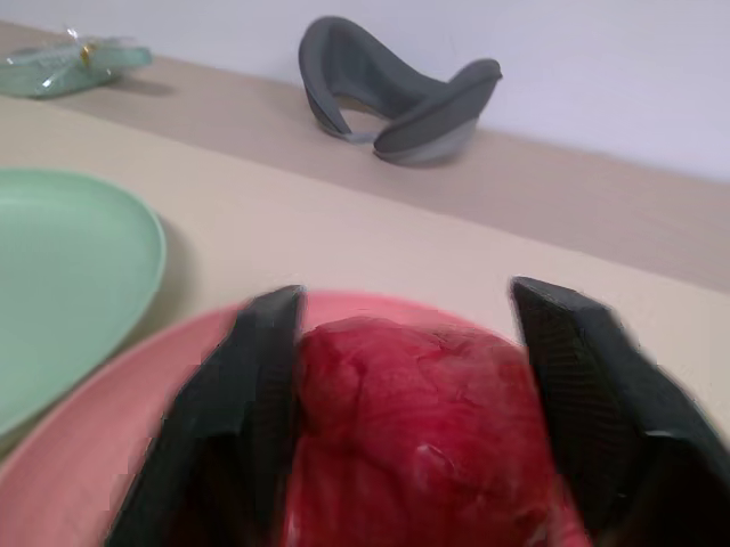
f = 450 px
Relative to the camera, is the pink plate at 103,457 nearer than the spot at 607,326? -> Nope
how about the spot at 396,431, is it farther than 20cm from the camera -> Nope
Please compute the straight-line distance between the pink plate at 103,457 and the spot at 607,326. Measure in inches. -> Roughly 5.8in
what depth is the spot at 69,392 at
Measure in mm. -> Roughly 152mm
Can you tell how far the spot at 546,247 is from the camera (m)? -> Roughly 0.297m
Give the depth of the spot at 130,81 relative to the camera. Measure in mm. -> Roughly 475mm
